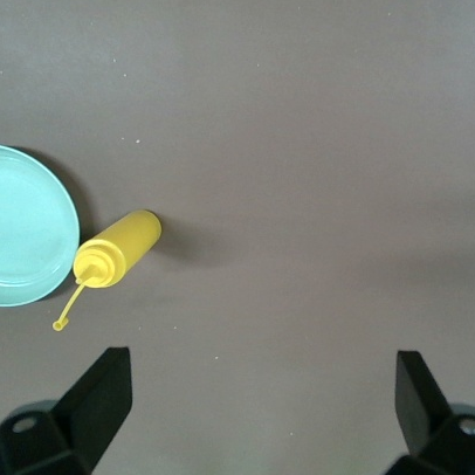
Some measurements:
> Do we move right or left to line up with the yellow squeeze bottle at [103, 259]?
left
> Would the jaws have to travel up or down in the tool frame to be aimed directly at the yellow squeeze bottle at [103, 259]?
Down
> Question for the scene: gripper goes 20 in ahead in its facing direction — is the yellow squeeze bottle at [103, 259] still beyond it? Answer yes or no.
No
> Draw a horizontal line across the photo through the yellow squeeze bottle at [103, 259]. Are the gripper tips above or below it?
Below
